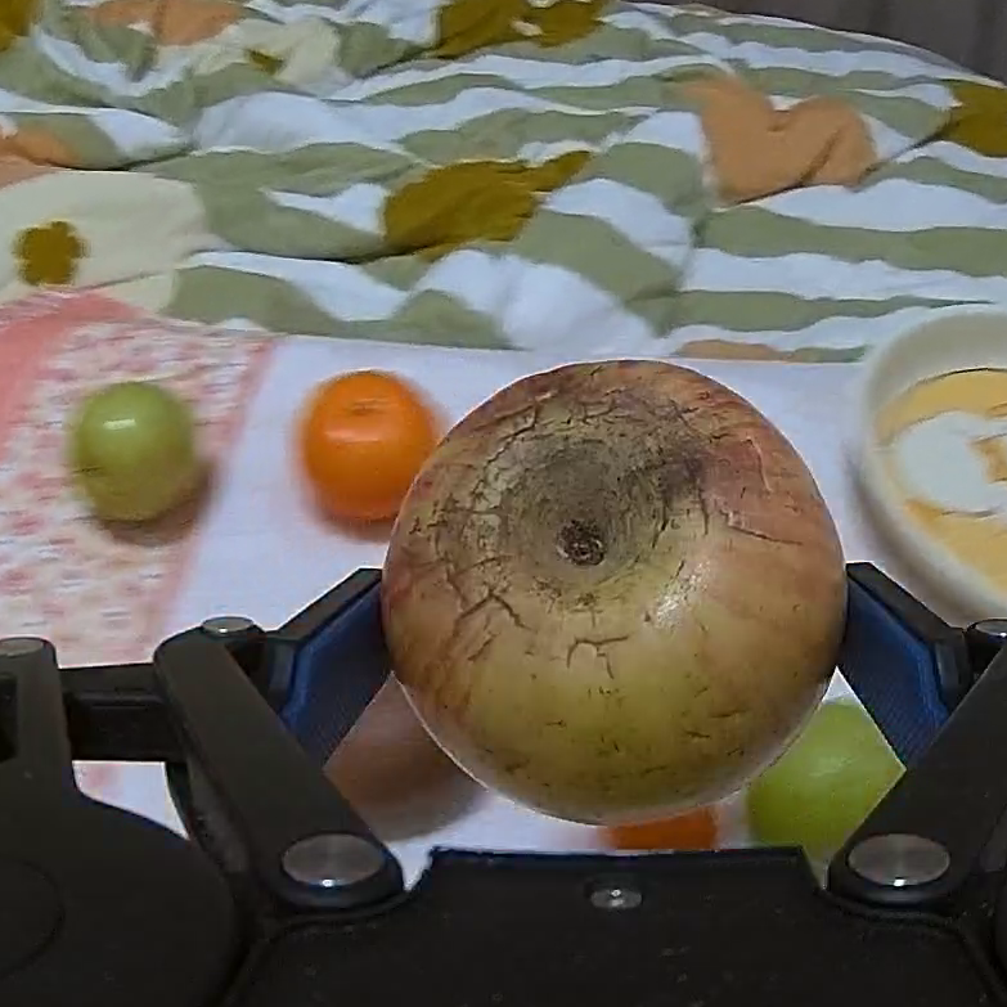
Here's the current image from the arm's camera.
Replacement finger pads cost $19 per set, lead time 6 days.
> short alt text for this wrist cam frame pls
Gripper holding a cracked-skinned apple
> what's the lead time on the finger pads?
The lead time is 6 days.
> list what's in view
A black gripper with blue pads holding an apple, green and orange round fruits, a pale bowl or dish, a pink patterned cloth, a white surface and a striped patterned fabric.
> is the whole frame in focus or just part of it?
Just part of it; the fruit in the gripper is fairly sharp while the fruit behind and below it is blurry.
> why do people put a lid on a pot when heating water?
The lid traps heat and steam, so the water boils faster and uses less energy.
> the large apple at <614, 585>, width
(in inches)
2.5 inches
